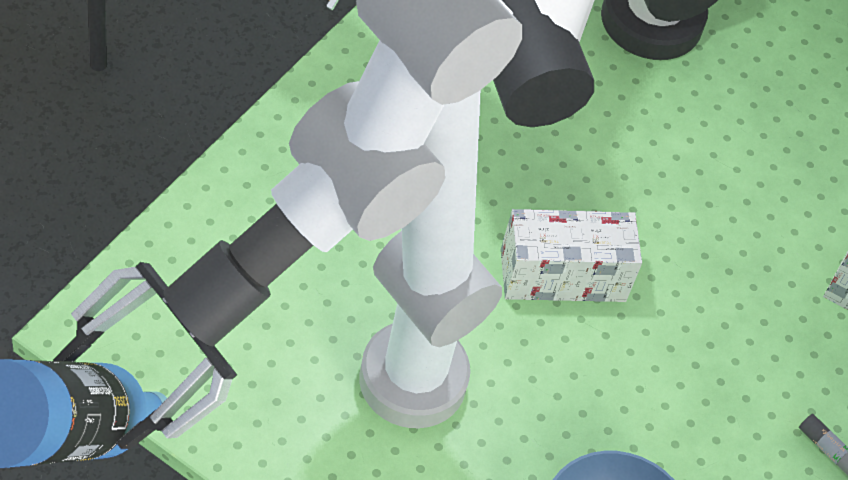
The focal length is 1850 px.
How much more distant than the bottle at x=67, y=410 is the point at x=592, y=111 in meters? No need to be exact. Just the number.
0.8
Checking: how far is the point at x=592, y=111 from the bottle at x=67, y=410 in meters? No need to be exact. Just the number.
0.9
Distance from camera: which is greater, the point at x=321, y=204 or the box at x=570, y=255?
box at x=570, y=255
